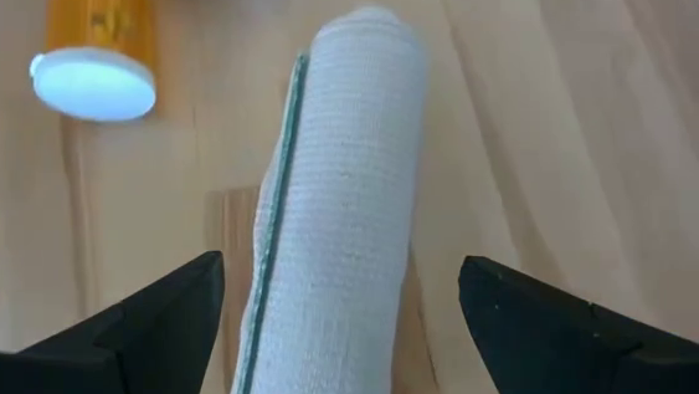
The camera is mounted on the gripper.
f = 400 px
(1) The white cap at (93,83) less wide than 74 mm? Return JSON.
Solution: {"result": true}
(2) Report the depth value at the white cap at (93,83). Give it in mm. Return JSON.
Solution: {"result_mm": 165}
